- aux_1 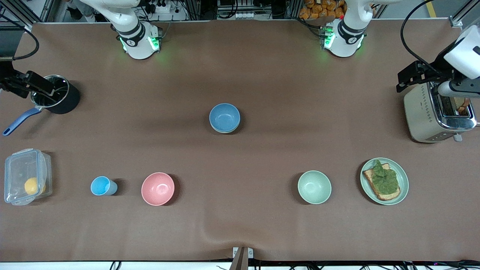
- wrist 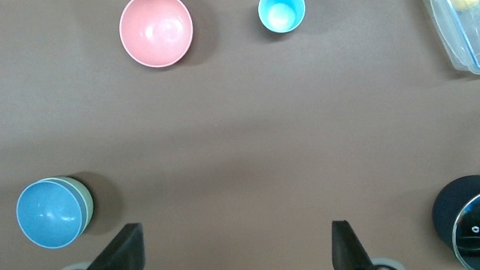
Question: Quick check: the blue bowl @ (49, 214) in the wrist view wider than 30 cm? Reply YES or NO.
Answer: NO

